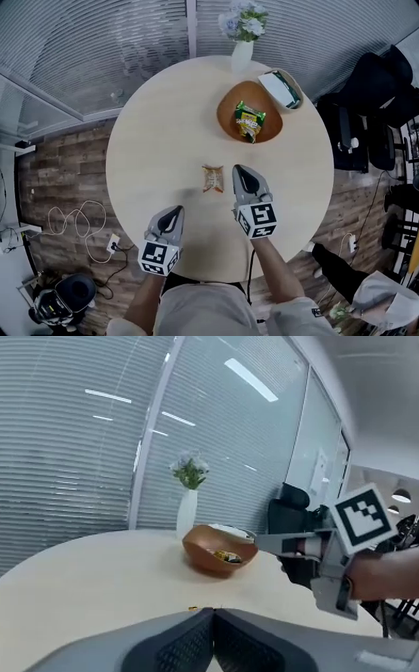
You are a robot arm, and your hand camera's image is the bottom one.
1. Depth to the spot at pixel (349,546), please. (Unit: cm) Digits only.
13.7
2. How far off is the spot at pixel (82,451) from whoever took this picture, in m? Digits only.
0.532
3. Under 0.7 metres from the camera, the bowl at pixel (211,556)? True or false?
True
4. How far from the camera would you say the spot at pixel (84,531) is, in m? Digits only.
0.578
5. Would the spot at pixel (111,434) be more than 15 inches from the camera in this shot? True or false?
True
